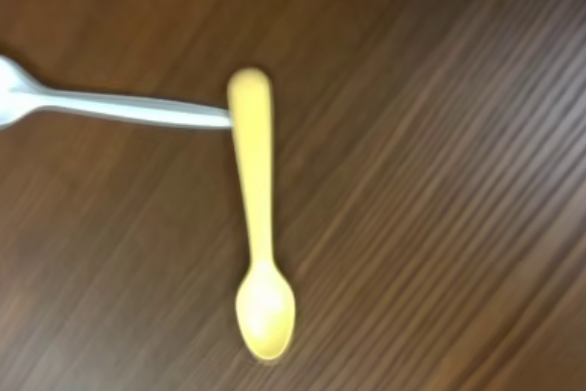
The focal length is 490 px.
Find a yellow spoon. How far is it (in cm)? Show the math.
Location: (266, 298)
Opposite edges: (257, 69), (267, 359)
Apparent size = sqrt((267 - 257)^2 + (359 - 69)^2) = 290 px
Actual size: about 16.1 cm
Distance from the camera = focal length * actual size / apparent size = 490 * 16.1 / 290 = 27.2 cm
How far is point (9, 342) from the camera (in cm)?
28.8
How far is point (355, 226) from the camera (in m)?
0.278
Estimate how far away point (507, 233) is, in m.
0.280
